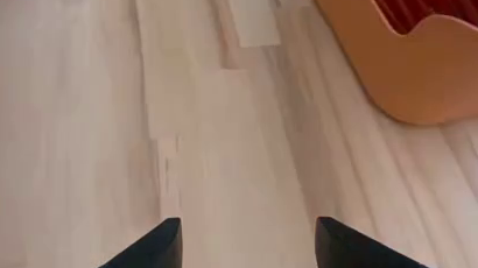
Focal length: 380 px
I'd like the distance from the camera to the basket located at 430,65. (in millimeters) 266 millimetres
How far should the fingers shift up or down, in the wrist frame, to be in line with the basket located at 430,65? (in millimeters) up by 29 millimetres
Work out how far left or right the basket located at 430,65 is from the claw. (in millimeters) right by 141 millimetres
